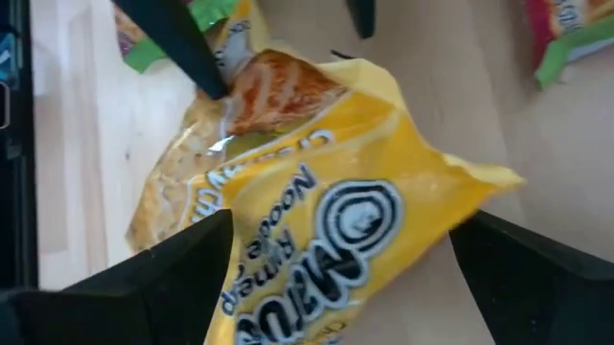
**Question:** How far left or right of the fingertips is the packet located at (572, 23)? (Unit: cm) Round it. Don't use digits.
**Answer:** six centimetres right

